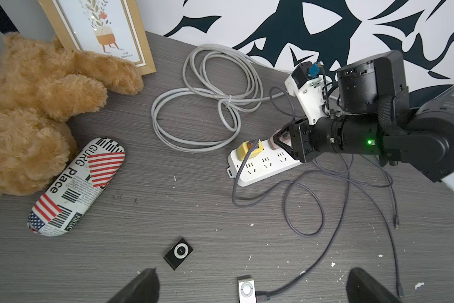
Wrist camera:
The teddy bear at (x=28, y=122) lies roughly 368 mm from the fingertips.
